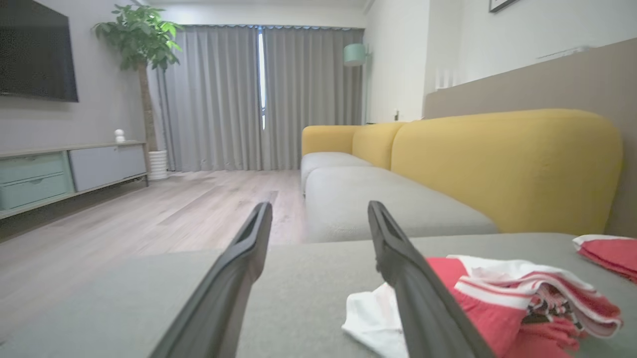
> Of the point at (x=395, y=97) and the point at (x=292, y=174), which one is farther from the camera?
The point at (x=292, y=174).
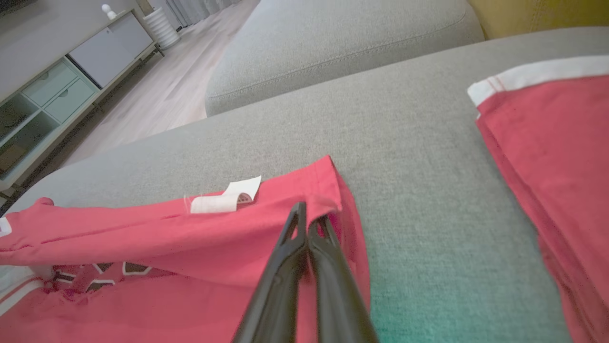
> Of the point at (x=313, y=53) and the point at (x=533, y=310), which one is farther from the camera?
The point at (x=313, y=53).
